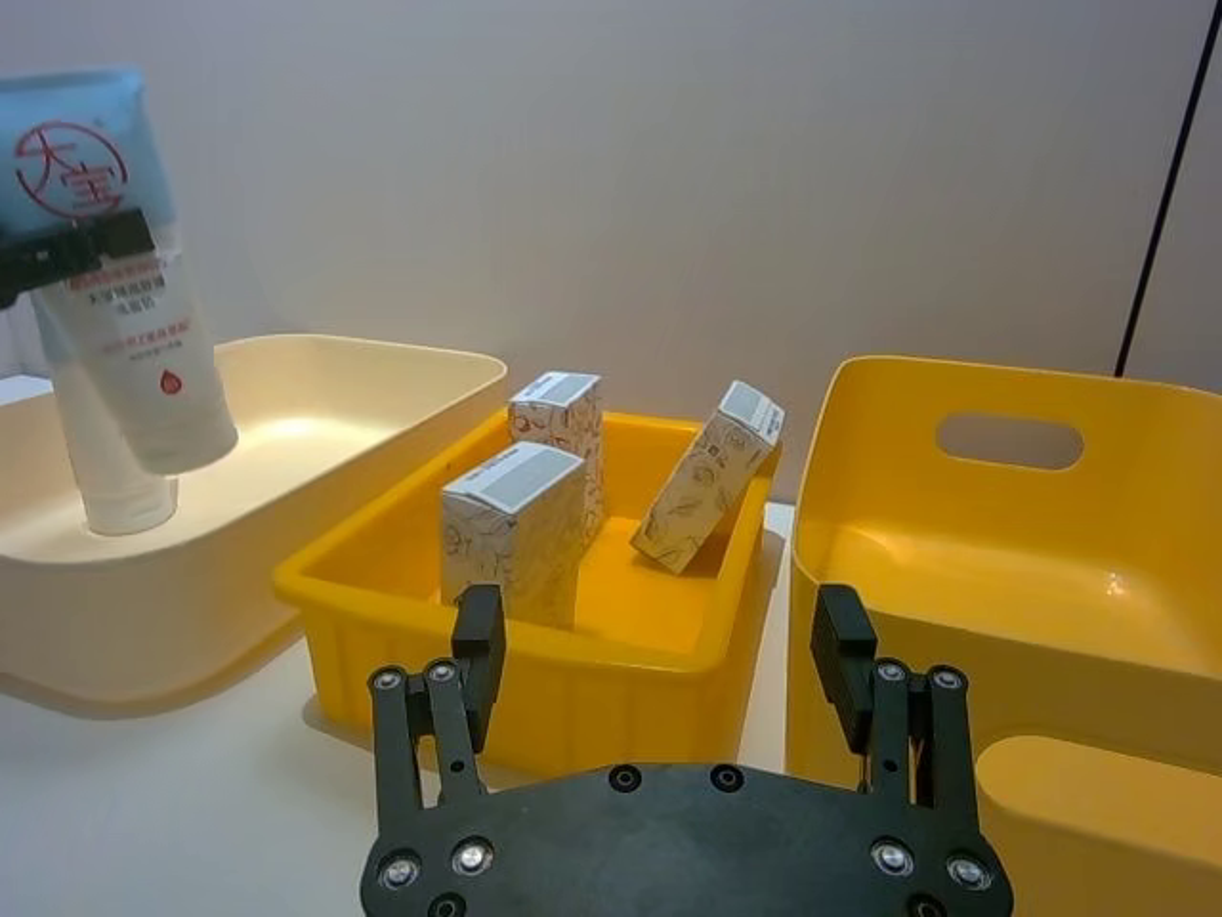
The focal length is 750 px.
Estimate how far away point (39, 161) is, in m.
0.299
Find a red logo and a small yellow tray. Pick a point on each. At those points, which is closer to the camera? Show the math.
Red logo: at (73, 176), depth ≈ 30.6 cm
Small yellow tray: at (646, 682), depth ≈ 24.6 cm
Comparison: 24.6 < 30.6
Closer: small yellow tray
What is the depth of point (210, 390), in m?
0.376
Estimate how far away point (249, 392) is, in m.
0.614
